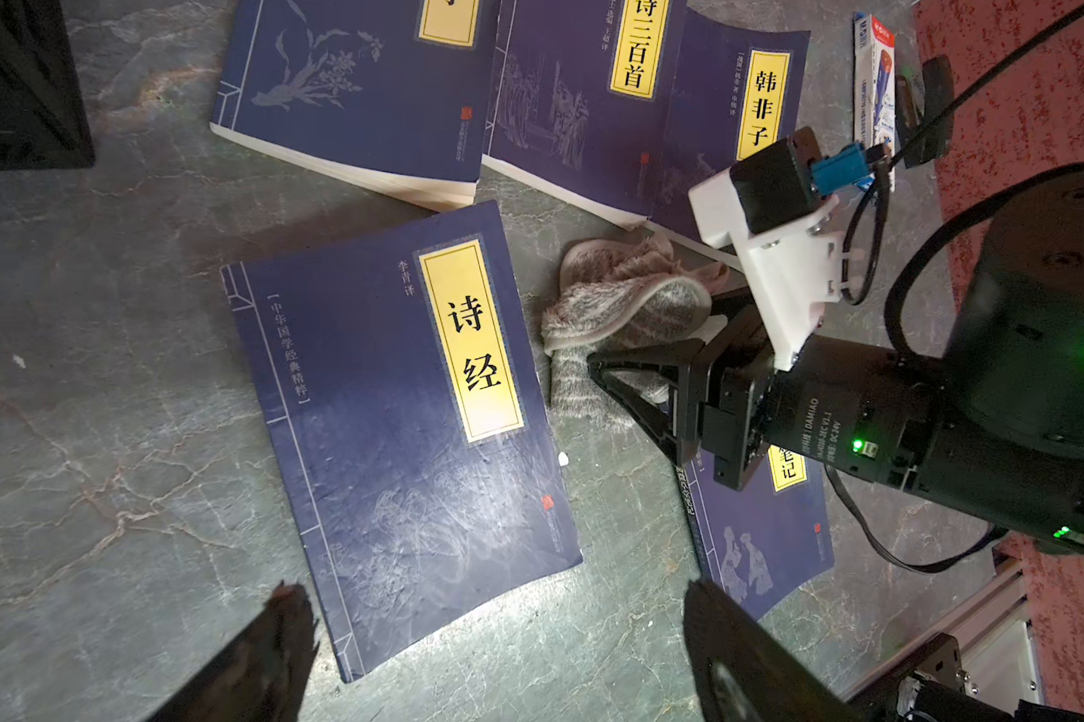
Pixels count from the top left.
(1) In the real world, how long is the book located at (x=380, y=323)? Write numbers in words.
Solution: Eighteen centimetres.
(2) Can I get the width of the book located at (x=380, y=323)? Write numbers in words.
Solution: Thirteen centimetres.
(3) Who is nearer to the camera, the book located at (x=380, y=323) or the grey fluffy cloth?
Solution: The book.
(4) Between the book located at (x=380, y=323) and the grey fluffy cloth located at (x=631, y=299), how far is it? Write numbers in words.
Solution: Fifteen centimetres.
